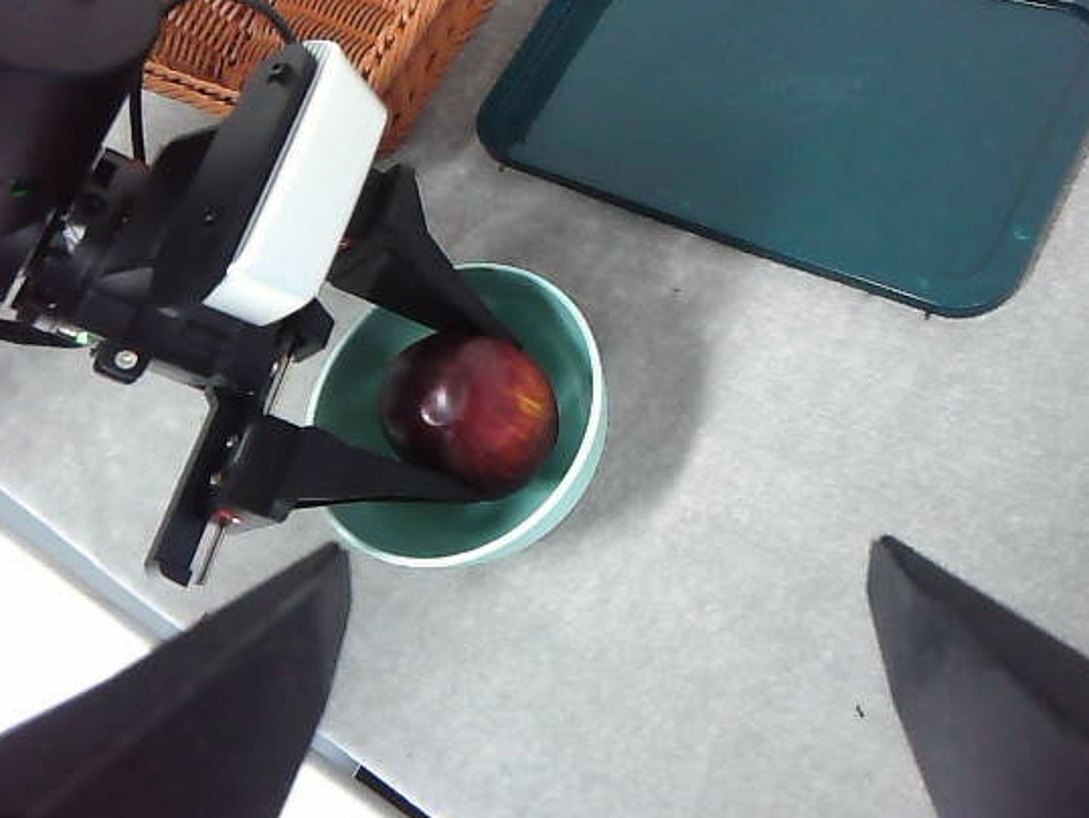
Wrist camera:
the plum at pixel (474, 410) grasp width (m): 0.064
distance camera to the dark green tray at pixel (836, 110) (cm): 40.7
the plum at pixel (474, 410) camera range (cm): 31.7
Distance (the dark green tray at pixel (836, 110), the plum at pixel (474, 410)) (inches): 8.5
